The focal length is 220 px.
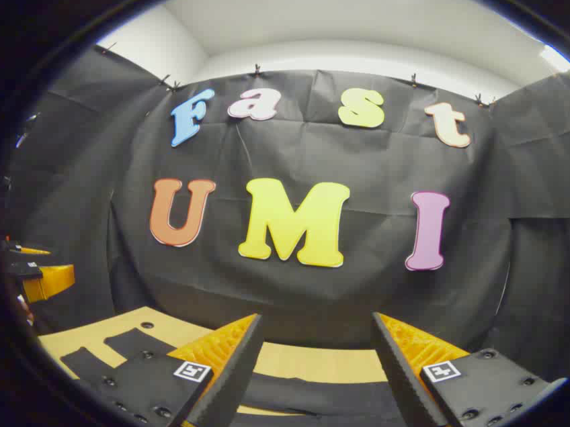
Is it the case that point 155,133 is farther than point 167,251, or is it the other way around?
point 155,133

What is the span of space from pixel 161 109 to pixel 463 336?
189.5 cm

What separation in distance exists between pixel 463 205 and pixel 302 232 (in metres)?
0.65

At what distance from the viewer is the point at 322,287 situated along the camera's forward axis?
650 mm

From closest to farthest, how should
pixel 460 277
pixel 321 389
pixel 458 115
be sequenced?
1. pixel 321 389
2. pixel 460 277
3. pixel 458 115

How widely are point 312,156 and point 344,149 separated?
126mm

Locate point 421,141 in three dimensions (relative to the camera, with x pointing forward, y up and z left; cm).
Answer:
(72.1, 35.6, -55.0)

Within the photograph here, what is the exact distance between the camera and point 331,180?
0.72 m

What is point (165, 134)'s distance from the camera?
32.54 inches

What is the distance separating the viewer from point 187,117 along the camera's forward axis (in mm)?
847

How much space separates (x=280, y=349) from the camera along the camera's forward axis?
2.030 feet

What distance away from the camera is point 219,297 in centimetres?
69.3

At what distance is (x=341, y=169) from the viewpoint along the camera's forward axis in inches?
28.56

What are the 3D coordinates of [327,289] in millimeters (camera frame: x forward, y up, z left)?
(647, -277, -131)

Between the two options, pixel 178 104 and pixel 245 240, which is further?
pixel 178 104

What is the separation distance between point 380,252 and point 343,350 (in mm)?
443

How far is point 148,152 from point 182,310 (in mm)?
741

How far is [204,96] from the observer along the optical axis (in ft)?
2.86

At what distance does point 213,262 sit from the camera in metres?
0.71

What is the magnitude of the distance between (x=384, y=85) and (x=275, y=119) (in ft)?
1.96

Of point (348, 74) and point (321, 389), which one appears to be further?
point (348, 74)

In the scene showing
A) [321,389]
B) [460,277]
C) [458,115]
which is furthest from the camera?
[458,115]

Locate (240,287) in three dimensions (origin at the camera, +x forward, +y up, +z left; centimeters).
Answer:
(69.0, -28.3, 16.1)
